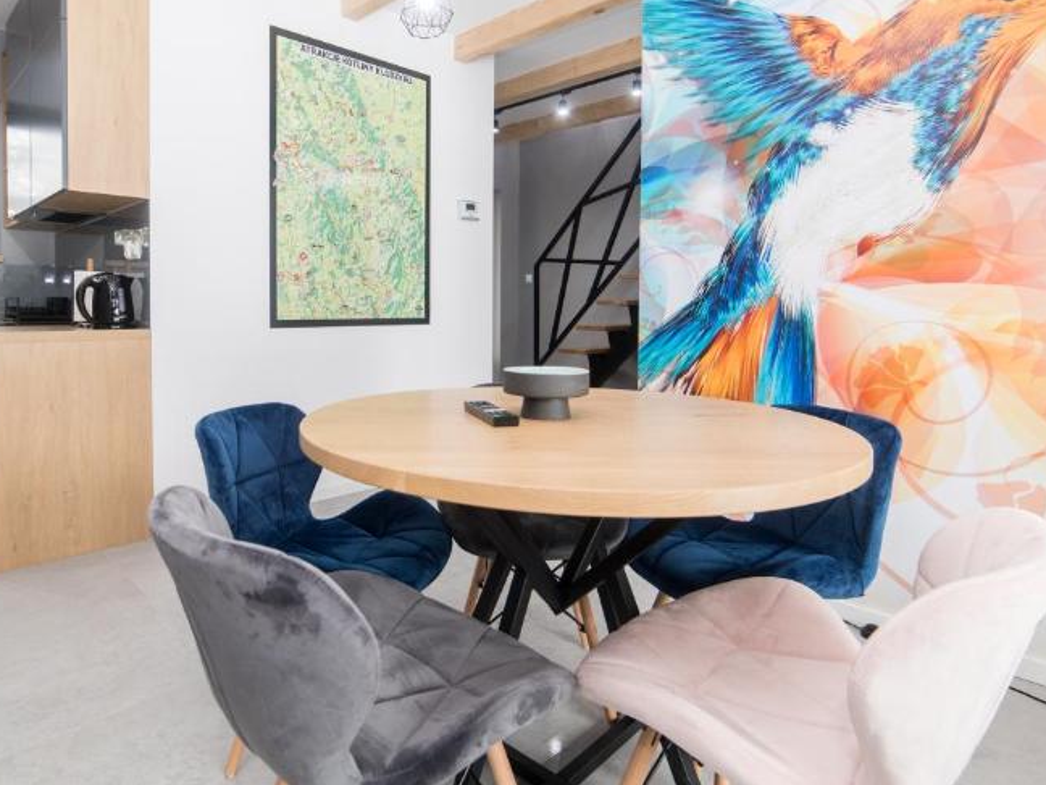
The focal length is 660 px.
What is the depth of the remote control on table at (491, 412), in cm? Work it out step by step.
Endpoints: (464, 402), (517, 425)
Actual size ≈ 12.2 cm
Apparent size = √((517 − 464)² + (425 − 402)²) = 58 px
Depth = focal length × actual size ÷ apparent size = 660 × 12.2 ÷ 58 = 138.8 cm
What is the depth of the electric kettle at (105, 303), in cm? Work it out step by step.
Endpoints: (74, 300), (134, 300)
Actual size ≈ 28.1 cm
Apparent size = 134 − 74 = 60 px
Depth = focal length × actual size ÷ apparent size = 660 × 28.1 ÷ 60 = 309.1 cm
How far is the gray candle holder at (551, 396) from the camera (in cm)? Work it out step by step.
Endpoints: (503, 390), (589, 390)
Actual size ≈ 19.3 cm
Apparent size = 589 − 503 = 86 px
Depth = focal length × actual size ÷ apparent size = 660 × 19.3 ÷ 86 = 148.1 cm
